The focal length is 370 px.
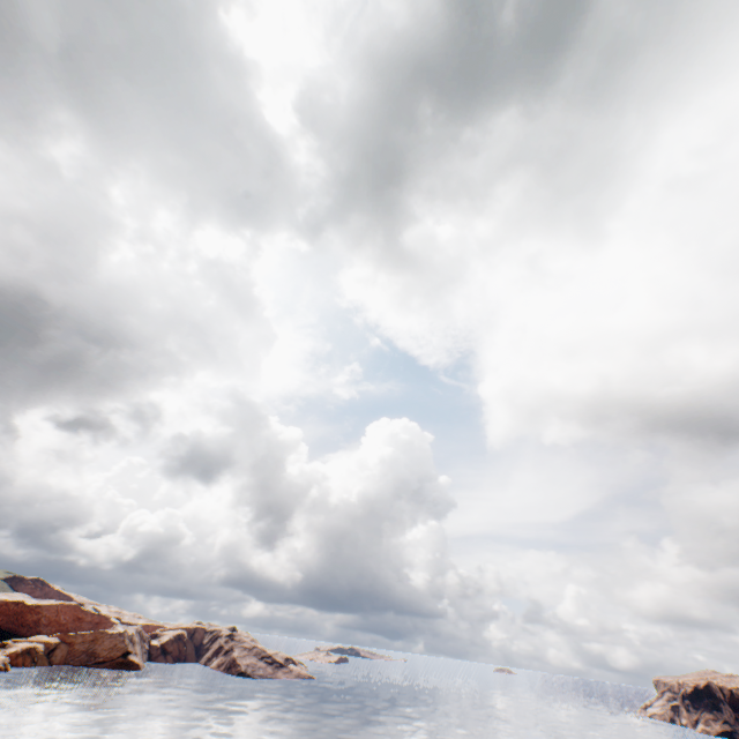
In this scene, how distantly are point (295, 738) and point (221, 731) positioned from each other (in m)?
10.8

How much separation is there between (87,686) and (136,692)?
30.2 ft

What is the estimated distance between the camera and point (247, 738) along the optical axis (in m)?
52.0

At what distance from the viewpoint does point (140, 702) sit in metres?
63.4

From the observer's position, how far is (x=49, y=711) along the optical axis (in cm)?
5238

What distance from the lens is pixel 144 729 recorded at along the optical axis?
165 ft

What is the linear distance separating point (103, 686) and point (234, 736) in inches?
1531

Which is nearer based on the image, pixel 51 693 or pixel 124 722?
pixel 124 722

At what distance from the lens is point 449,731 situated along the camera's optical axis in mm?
71188

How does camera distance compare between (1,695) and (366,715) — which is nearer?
(1,695)

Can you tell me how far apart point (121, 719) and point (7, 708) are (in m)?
15.4

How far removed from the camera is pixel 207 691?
7938 cm

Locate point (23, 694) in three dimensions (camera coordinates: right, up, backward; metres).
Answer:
(-55.51, -52.18, -59.31)

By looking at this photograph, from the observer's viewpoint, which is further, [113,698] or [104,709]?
[113,698]

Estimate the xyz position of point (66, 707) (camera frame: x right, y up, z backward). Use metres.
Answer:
(-45.50, -50.70, -55.47)

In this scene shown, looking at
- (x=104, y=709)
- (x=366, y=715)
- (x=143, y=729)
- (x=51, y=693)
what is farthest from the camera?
(x=366, y=715)

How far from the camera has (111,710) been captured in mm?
56625

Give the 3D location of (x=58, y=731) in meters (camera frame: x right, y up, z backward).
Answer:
(-38.29, -44.55, -45.47)

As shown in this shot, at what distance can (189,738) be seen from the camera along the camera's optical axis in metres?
48.9

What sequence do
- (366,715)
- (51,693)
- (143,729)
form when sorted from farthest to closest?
(366,715) → (51,693) → (143,729)

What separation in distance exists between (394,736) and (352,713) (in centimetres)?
1769

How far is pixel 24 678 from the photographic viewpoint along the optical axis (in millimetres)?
70000

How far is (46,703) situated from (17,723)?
39.8ft
